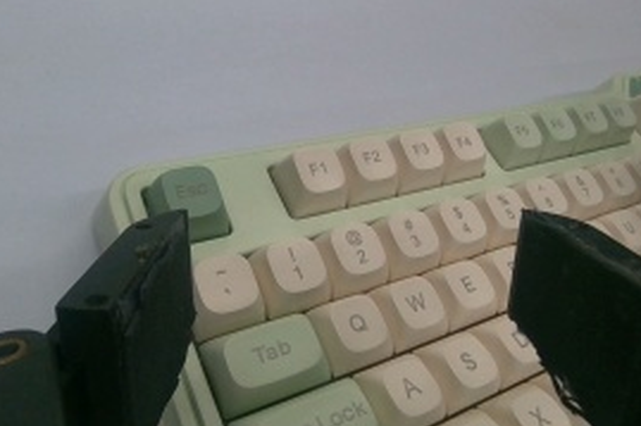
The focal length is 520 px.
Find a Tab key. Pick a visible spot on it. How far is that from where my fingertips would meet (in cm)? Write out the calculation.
Where the fingertips would meet: pixel (346, 247), depth ≈ 11.2 cm
Tab key: pixel (272, 353), depth ≈ 11.7 cm
Ahead = object depth - fingertip depth = 11.7 - 11.2 = 0.5 cm
Right of the fingertips ≈ -1.6 cm
Down from the fingertips ≈ 2.4 cm
Distance = √(ahead² + right² + down²) = √(0.5² + (-1.6)² + 2.4²) = 2.9 cm
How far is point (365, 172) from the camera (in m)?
0.152
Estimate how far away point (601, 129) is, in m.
0.199
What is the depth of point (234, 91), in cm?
22.1
